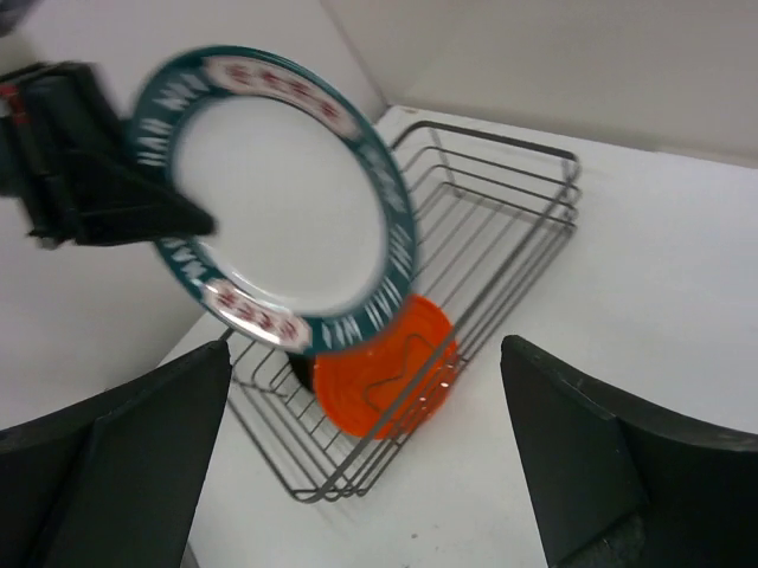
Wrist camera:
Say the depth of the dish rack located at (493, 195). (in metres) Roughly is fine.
0.62 metres.
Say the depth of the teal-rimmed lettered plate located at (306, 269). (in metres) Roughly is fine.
0.31 metres.
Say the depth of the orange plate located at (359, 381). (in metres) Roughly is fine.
0.44 metres.
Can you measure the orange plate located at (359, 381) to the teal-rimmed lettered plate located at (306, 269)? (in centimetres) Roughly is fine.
17 centimetres.
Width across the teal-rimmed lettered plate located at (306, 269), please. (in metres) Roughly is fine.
0.20 metres.
